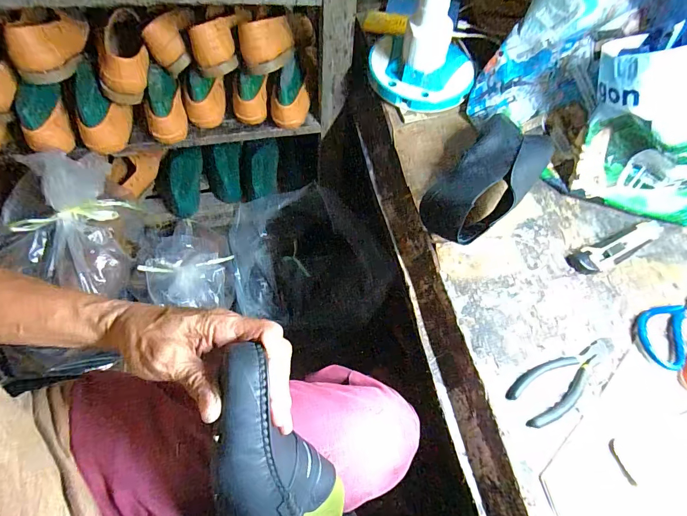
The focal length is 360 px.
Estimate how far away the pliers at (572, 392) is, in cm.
40.7
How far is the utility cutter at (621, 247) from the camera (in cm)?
50.0
